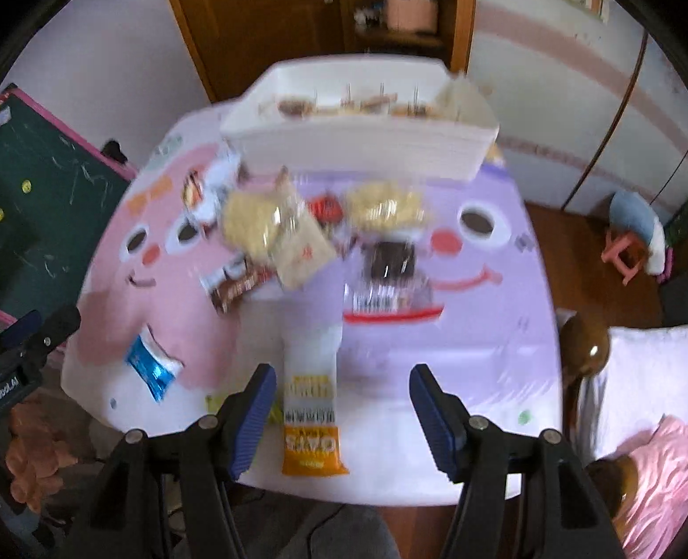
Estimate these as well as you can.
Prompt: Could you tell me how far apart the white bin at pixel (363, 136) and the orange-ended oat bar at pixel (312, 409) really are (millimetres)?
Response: 255 millimetres

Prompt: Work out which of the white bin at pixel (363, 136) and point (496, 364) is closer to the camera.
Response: point (496, 364)

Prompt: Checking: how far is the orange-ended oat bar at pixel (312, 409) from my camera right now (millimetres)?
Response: 182 millimetres

